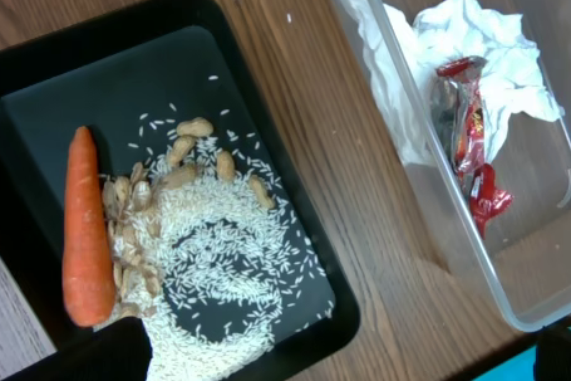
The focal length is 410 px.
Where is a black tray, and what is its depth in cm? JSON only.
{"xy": [11, 187], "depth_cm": 27.5}
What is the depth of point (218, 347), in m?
0.314
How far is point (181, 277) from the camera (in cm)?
30.5
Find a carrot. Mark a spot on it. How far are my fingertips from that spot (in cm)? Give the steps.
Where the fingertips would meet: at (340, 341), depth ≈ 9.5 cm
Carrot: at (89, 289), depth ≈ 26.8 cm
Forward = object depth - fingertip depth = 26.8 - 9.5 = 17.3 cm
Right of the fingertips ≈ -16.8 cm
Down from the fingertips ≈ 2.8 cm
Straight-line distance = sqrt(forward^2 + right^2 + down^2) = sqrt(17.3^2 + (-16.8)^2 + 2.8^2) = 24.3 cm
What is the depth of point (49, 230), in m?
0.282
